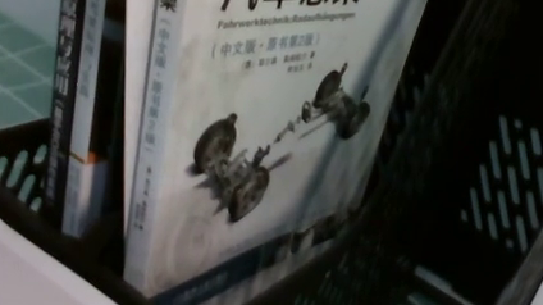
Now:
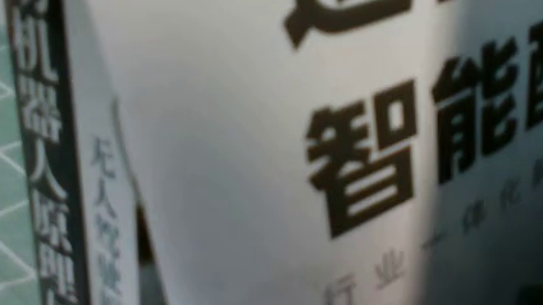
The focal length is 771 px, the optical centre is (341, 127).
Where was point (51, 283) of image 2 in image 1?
[65, 31]
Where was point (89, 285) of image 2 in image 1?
[81, 26]
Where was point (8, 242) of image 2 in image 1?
out of view
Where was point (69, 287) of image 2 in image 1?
[73, 30]
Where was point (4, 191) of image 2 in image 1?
out of view
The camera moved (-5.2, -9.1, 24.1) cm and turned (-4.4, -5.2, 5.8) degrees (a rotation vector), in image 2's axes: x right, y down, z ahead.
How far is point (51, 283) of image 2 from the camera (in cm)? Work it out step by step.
Same point in image 1: (65, 31)
Lens distortion: small
With the camera's turn undone = (65, 31) rotated by (4.4, 5.2, -5.8) degrees = (128, -2)
Disparity in y = -2 − 283 = -285 px
Pixels from centre = -2 − 127 = -129 px
Depth = (focal length × move down − pixels from centre × move ahead) / disparity = (771 × (-9.1) − (-129) × 24.1) / (-285) = (-7016.1 − (-3108.9)) / (-285) = -3907.2 / (-285) = 13.7 cm
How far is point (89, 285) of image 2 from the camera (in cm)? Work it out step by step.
Same point in image 1: (81, 26)
Lens distortion: small
With the camera's turn undone = (81, 26) rotated by (4.4, 5.2, -5.8) degrees = (143, -8)
Disparity in y = -8 − 285 = -293 px
Pixels from centre = -8 − 127 = -135 px
Depth = (focal length × move down − pixels from centre × move ahead) / disparity = (771 × (-9.1) − (-135) × 24.1) / (-293) = (-7016.1 − (-3253.5)) / (-293) = -3762.6 / (-293) = 12.8 cm
